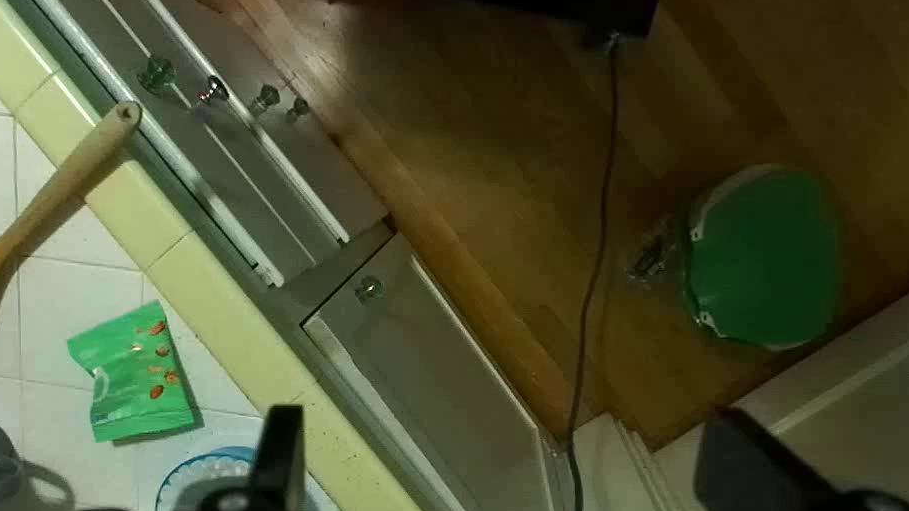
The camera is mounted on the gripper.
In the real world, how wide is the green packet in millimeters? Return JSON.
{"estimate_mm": 70}
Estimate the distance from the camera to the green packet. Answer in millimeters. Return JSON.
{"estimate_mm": 597}
